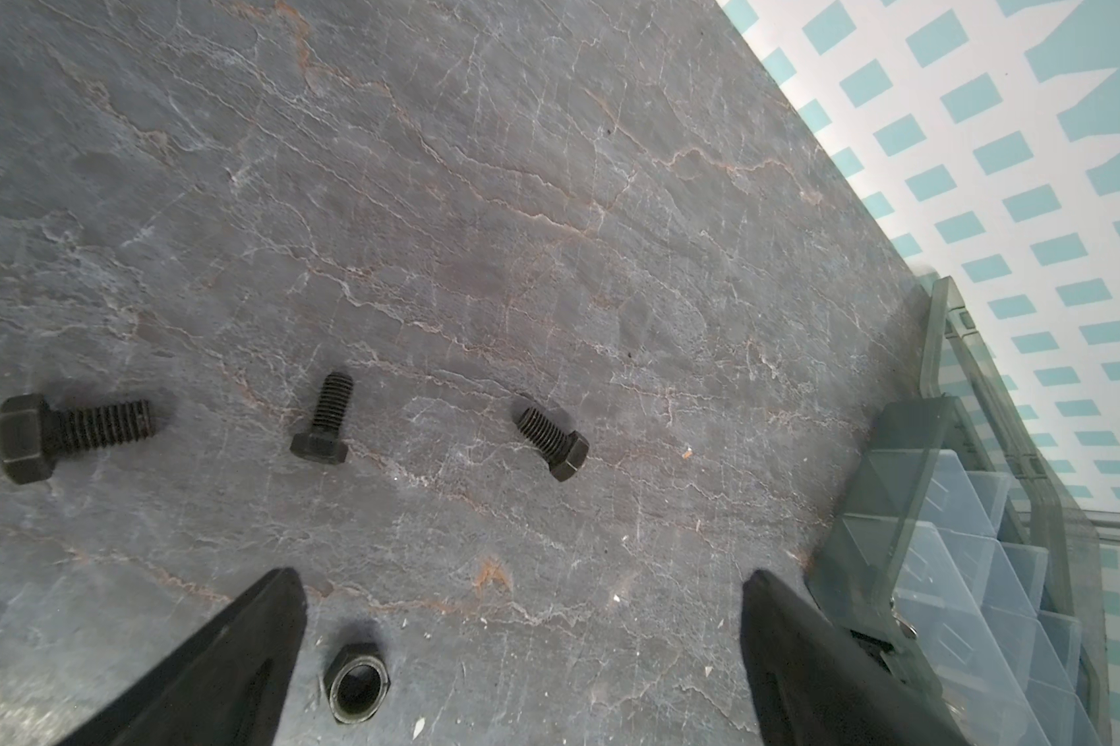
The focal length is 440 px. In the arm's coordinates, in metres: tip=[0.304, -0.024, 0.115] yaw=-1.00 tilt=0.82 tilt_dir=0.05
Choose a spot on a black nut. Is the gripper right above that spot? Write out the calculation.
Black nut: pixel (356, 678)
Where the gripper would land: (391, 528)
Offset right in the picture: about -0.011 m
Offset up in the picture: about -0.050 m
Picture right, in the arm's axes = (cos(yaw), sin(yaw)) = (cos(-1.00), sin(-1.00)) = (0.540, -0.841)
Picture up, in the arm's axes = (-sin(yaw), cos(yaw)) = (0.841, 0.540)
Move = offset right * picture right + offset up * picture up = -0.011 * (0.540, -0.841) + (-0.050) * (0.841, 0.540) = (-0.048, -0.018) m
Target = tip + move = (0.304, -0.024) + (-0.048, -0.018) = (0.256, -0.042) m
Length of the move = sqrt((-0.048)^2 + (-0.018)^2) = 0.051 m
Lined up (within 0.02 m)? 0.051 >= 0.02, so no
